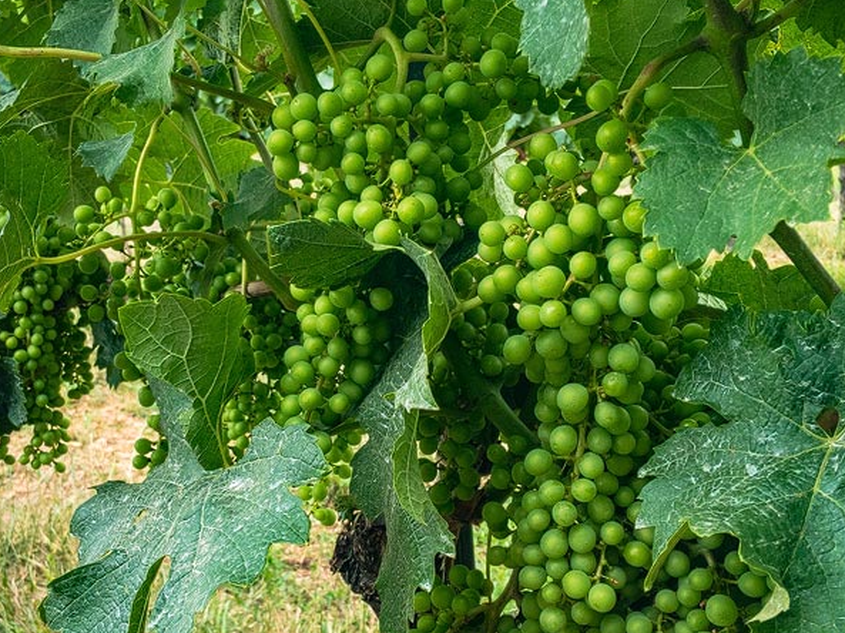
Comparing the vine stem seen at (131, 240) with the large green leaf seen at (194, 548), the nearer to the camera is the large green leaf.
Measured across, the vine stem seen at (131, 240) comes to 4 mm.
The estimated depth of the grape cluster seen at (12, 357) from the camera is 991 mm.
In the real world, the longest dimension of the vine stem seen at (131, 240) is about 103 mm.
